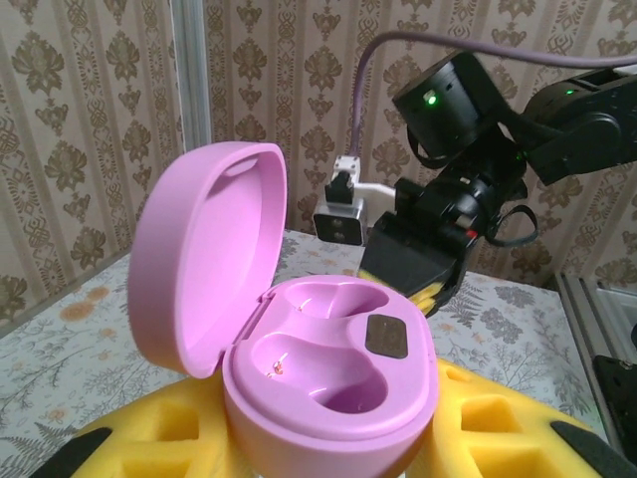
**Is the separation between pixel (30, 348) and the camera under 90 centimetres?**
Yes.

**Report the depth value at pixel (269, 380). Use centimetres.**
Roughly 7 centimetres.

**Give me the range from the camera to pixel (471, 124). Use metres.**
I'd estimate 0.29 metres.

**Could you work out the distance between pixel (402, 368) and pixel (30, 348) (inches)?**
22 inches or so.

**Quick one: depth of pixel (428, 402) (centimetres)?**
About 7 centimetres.

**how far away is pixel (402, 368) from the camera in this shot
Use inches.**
3 inches from the camera.

